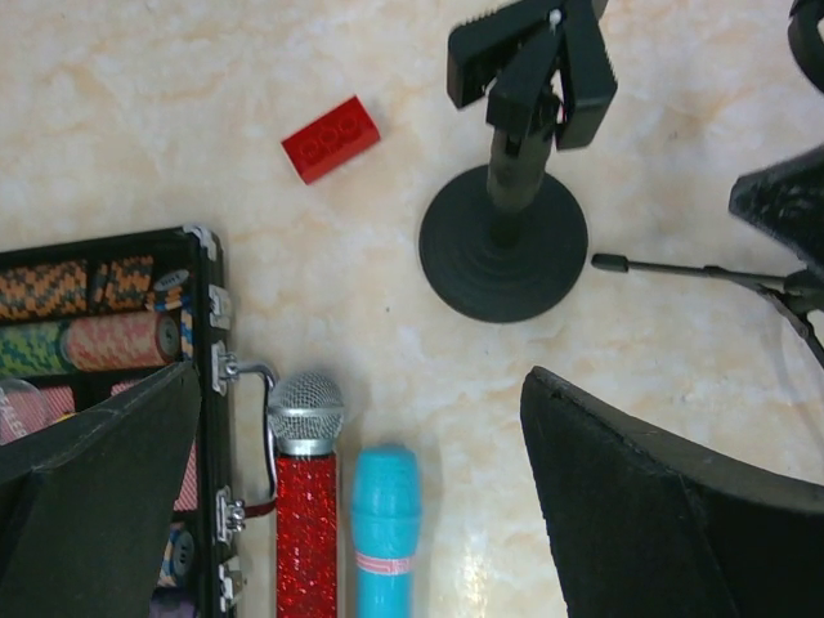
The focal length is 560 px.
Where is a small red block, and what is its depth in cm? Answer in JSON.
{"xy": [339, 135], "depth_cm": 39.7}
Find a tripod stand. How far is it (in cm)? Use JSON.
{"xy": [805, 296], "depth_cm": 30.4}
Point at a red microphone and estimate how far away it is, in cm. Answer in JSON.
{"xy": [305, 398], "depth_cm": 34.3}
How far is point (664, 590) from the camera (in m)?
0.08
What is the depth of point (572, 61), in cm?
15.8
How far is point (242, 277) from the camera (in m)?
0.41
